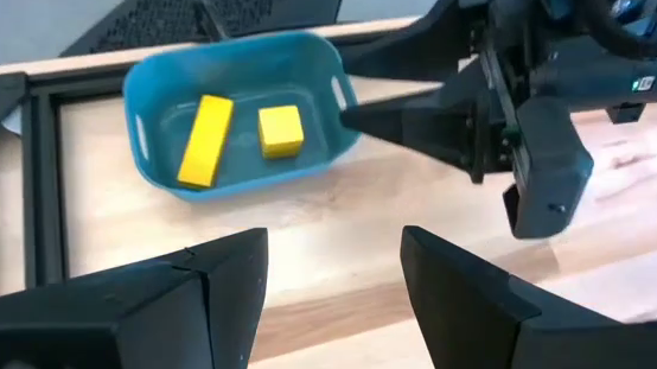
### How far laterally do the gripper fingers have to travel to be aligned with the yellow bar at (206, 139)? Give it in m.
Left by 0.083m.

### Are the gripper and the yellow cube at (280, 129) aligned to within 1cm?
No.

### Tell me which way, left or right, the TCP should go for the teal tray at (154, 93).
Left.

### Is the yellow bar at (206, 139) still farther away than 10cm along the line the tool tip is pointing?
Yes.

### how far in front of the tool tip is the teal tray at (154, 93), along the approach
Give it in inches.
8.0in.

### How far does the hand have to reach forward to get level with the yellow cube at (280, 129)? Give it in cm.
19.4cm.

